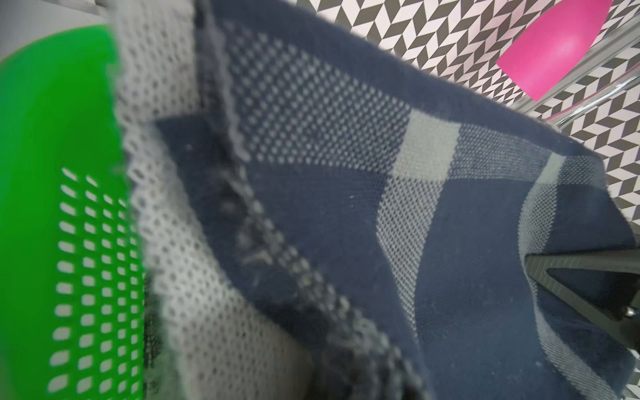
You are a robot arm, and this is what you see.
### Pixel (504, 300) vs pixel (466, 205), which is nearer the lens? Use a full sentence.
Of pixel (504, 300) and pixel (466, 205), the one in front from the camera's view is pixel (466, 205).

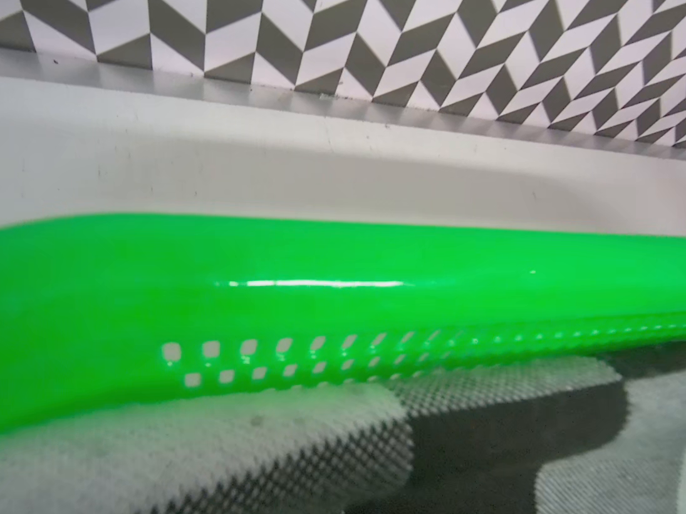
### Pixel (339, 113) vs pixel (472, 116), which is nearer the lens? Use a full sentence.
Of pixel (339, 113) and pixel (472, 116), the one in front from the camera's view is pixel (339, 113).

